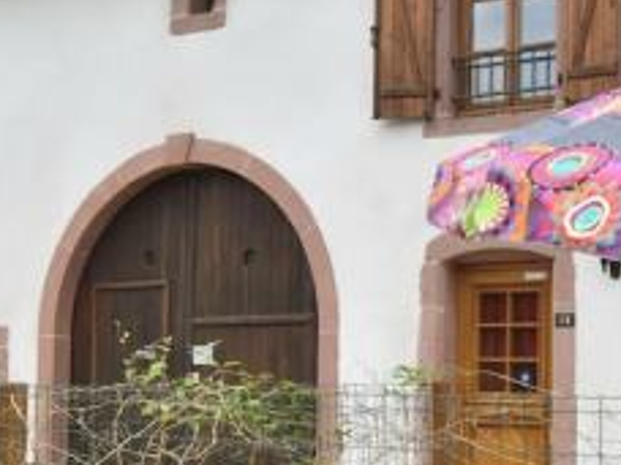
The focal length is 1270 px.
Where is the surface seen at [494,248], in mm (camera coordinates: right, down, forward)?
(1177, 101, 8063)

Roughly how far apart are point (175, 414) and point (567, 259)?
463 cm

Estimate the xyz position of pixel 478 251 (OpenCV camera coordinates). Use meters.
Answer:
(1.07, 0.12, 8.08)

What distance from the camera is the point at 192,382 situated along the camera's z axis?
11.7ft

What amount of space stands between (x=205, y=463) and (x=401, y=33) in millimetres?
5367

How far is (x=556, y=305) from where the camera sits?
7.67 metres

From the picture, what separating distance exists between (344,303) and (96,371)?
268 centimetres

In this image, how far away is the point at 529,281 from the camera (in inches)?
316

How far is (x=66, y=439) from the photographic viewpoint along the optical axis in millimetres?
4255

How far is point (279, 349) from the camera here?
931 cm

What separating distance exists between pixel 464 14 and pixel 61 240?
3806 millimetres

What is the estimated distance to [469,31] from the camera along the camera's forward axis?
8.57m

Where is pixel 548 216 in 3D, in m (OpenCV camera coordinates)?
(0.51, -0.04, 2.70)

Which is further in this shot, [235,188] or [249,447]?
[235,188]

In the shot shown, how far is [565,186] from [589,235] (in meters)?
0.18

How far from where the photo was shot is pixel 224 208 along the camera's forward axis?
972cm

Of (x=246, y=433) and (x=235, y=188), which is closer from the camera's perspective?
(x=246, y=433)

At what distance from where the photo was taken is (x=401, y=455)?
435cm

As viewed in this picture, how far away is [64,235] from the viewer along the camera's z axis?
10382 mm

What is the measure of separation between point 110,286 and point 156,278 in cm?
47
